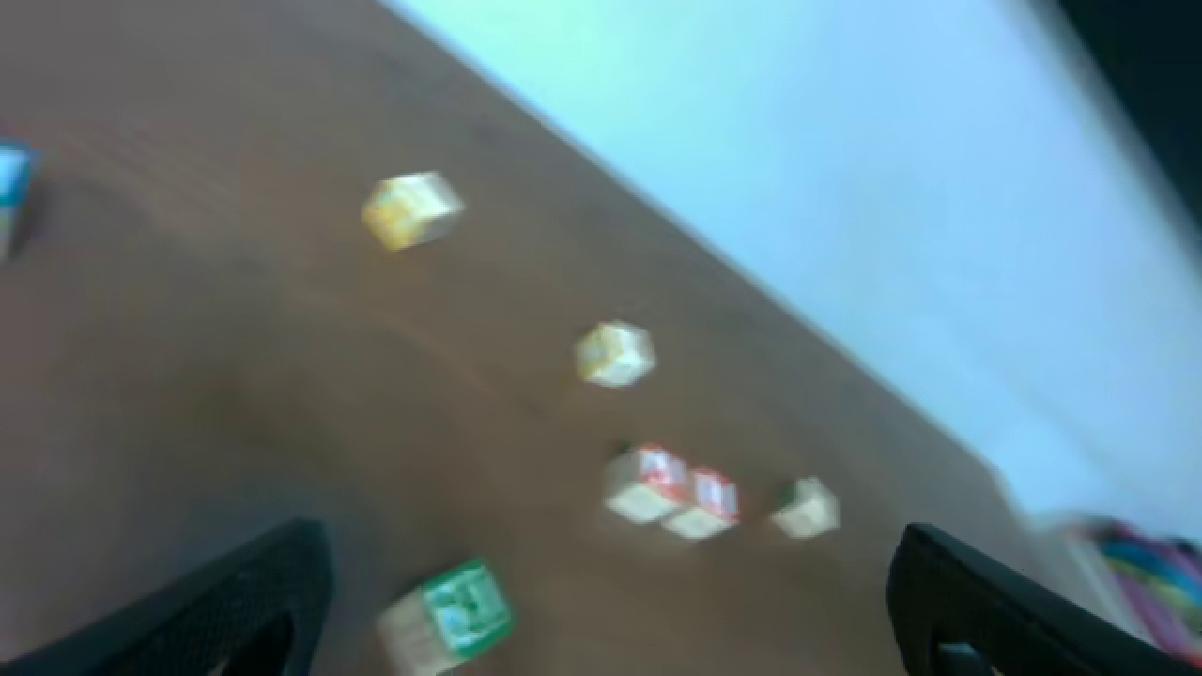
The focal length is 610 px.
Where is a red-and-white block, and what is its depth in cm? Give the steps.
Pixel: (707, 515)
Edge pixels: (692, 538), (725, 477)
Apparent span = √((725 − 692)² + (538 − 477)²) = 69 px
True span ≈ 4.3 cm
Distance from the camera = focal length × true span / apparent span = 610 × 4.3 / 69 = 38.0 cm
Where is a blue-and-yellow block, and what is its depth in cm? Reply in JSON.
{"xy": [23, 177], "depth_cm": 20.1}
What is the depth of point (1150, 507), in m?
1.101
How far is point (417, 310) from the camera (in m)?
0.328
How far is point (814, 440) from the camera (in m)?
0.576
